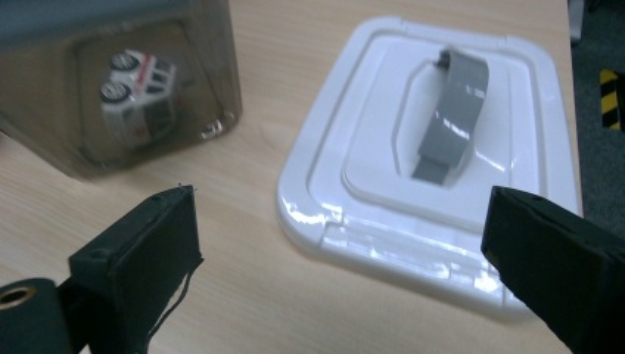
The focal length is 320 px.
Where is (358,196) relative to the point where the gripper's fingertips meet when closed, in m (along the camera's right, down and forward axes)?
(0.019, 0.005, 0.076)

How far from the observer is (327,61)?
28.1 cm

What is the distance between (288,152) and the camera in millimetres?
220

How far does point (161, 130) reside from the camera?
20.6 cm

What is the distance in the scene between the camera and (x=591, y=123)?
1092mm

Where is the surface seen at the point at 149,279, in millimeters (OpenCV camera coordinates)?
(-33, 21, 64)

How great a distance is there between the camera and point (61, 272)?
0.174 meters

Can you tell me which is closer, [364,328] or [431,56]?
[364,328]

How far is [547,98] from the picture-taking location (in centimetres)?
23.3

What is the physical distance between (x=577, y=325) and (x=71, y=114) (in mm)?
215

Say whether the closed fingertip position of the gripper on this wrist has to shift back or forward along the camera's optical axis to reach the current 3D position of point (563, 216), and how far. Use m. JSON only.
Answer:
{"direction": "back", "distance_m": 0.043}

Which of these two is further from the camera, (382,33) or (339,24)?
(339,24)

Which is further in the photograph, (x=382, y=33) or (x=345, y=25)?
(x=345, y=25)

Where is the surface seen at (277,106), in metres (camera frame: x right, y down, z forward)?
(-0.026, -0.054, 0.248)

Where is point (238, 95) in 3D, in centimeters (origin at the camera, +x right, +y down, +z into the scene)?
(-5.2, -5.7, 22.4)

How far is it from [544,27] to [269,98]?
27.9 centimetres

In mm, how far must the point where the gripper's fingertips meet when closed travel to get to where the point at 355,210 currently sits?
77

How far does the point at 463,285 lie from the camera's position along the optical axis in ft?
0.512

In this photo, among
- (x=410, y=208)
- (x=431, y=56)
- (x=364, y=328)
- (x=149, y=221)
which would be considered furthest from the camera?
(x=431, y=56)

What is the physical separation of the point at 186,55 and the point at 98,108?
0.055 metres

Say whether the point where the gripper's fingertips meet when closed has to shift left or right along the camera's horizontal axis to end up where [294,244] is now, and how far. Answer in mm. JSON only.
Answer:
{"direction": "left", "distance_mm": 19}

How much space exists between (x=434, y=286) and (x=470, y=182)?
70mm

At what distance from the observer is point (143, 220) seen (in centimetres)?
6.6

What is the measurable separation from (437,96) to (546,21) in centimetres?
18.6

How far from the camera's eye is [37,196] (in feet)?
0.666

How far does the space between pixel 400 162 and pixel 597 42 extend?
5.766 ft

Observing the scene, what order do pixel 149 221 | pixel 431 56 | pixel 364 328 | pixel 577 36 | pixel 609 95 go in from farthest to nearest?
1. pixel 577 36
2. pixel 609 95
3. pixel 431 56
4. pixel 364 328
5. pixel 149 221
